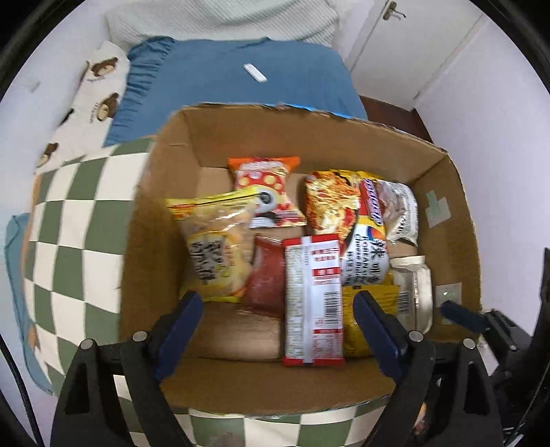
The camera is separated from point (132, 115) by 25in.
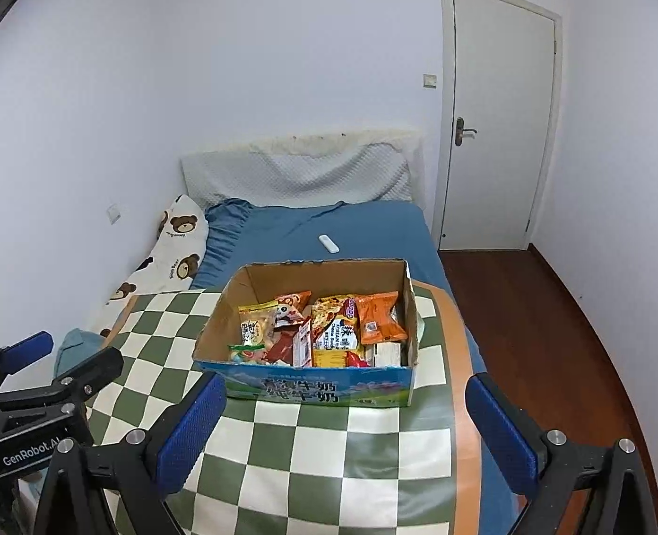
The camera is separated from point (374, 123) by 62in.
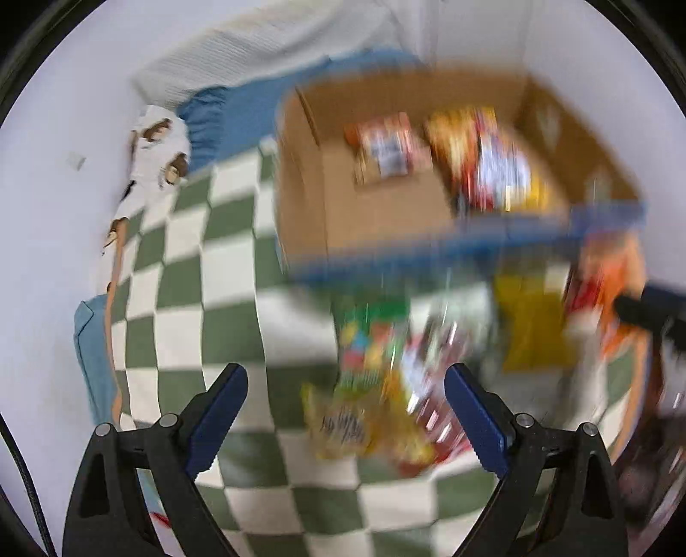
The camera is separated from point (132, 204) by 30in.
